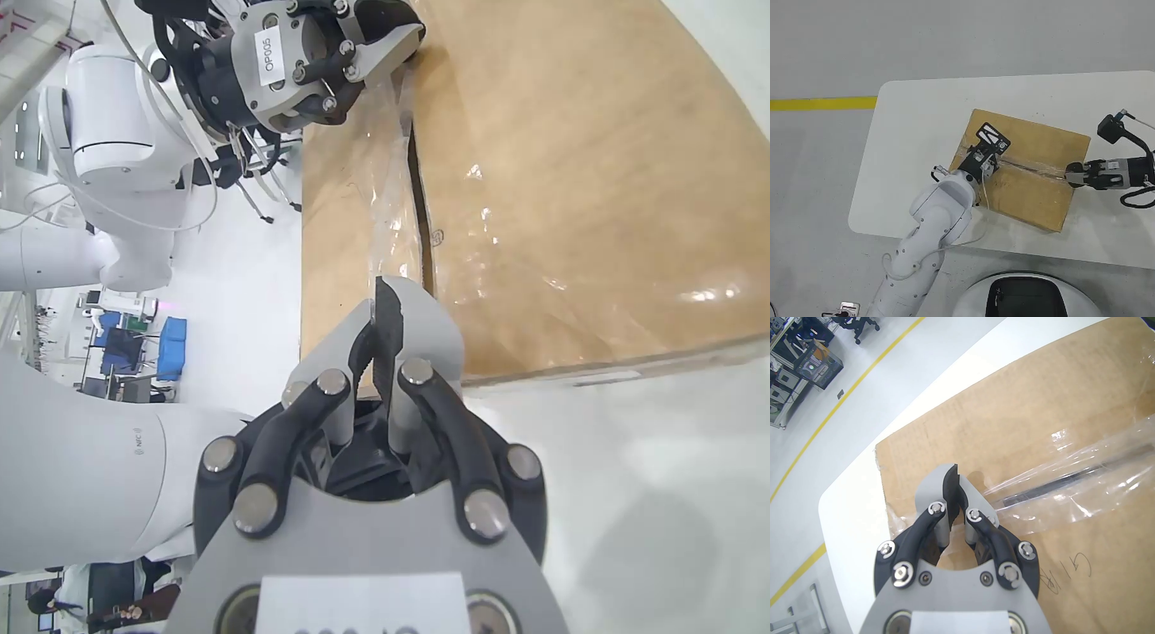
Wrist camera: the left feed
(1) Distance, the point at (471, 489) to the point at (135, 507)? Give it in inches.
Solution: 20.5
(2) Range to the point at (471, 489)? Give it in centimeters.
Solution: 6.2
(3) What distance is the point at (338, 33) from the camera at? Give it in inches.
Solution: 7.2
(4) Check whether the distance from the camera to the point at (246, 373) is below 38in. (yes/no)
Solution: No.
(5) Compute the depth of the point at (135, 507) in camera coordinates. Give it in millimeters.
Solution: 381
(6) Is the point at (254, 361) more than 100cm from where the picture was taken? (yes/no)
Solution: Yes.
